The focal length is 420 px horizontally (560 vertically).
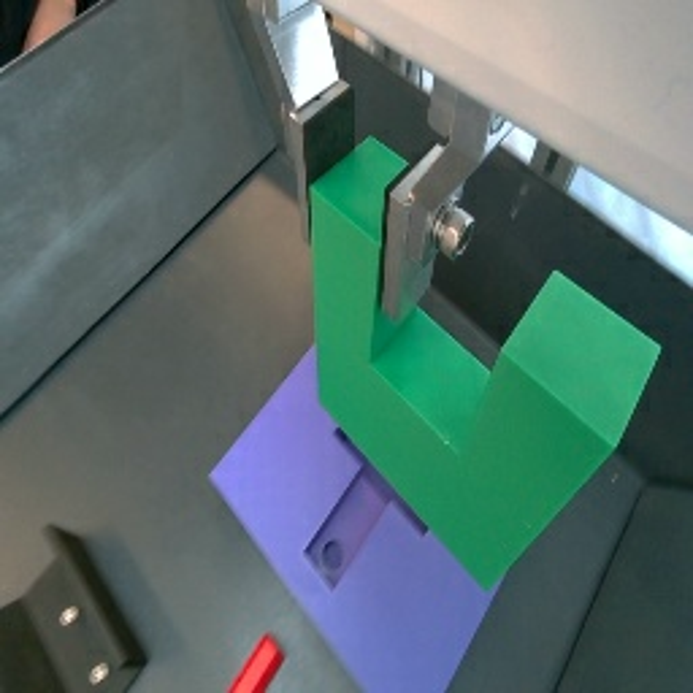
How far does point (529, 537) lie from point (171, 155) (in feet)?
1.731

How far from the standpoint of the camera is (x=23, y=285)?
46.0cm

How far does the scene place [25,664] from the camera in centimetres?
35.8

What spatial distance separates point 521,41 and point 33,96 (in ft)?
1.828

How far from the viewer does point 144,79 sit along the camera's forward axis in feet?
1.667

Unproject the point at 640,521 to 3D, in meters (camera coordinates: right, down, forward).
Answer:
(0.282, 0.123, 0.391)

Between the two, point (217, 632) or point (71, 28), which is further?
point (71, 28)

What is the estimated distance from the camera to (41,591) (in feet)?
1.278

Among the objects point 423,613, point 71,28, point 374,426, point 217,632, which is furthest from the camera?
point 71,28

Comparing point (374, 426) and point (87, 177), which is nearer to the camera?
point (374, 426)

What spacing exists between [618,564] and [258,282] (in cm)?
43.1

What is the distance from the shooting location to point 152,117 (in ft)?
1.688

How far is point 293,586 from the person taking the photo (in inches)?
13.50

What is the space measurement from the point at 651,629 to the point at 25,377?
62.8cm

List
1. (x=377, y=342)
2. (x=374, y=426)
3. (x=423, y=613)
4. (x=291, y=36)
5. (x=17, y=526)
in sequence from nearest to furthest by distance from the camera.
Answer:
(x=291, y=36) → (x=377, y=342) → (x=374, y=426) → (x=423, y=613) → (x=17, y=526)

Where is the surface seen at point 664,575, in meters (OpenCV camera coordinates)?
(0.274, 0.145, 0.352)

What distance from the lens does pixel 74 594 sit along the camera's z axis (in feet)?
1.275

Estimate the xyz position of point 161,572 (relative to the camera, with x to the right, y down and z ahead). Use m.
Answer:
(-0.170, 0.162, 0.400)

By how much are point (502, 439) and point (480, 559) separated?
63mm

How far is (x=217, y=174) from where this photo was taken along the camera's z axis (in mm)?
557

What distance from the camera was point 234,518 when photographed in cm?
41.6

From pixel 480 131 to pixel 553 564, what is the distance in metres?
0.388

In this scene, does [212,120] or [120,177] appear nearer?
[120,177]
